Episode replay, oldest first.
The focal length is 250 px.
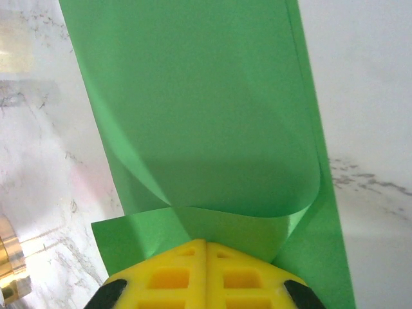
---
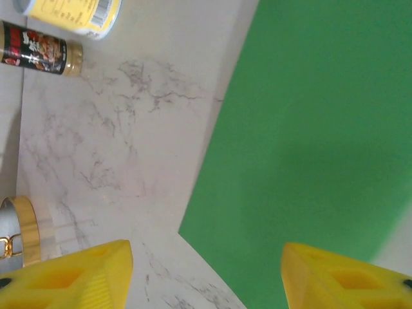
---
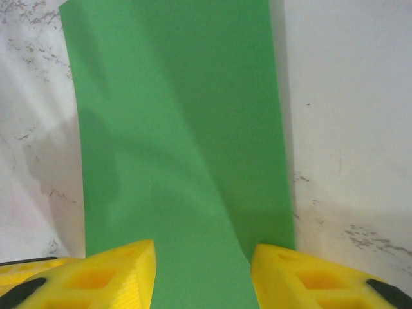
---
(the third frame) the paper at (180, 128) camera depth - 9.8 centimeters
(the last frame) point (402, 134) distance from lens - 6.7 centimeters
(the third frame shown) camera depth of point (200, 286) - 10.5 centimeters
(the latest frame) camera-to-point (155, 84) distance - 10.1 centimeters
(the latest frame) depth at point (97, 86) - 11.7 centimeters
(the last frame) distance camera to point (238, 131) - 8.8 centimeters
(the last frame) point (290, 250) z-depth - 8.1 centimeters
